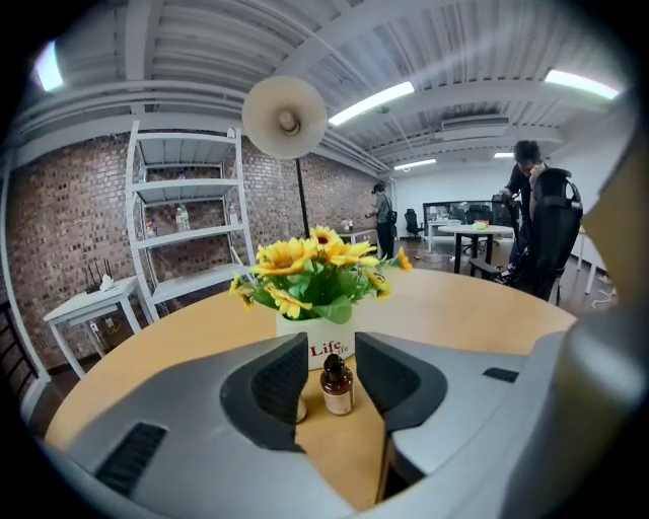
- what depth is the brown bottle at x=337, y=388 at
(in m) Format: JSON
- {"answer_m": 0.108}
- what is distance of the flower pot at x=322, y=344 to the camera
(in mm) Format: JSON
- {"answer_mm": 180}
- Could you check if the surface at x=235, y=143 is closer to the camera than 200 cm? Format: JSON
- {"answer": true}
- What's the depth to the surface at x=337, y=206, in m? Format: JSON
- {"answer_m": 3.387}
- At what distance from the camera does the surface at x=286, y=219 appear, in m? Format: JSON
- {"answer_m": 2.418}
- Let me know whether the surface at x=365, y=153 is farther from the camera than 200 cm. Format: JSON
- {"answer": true}
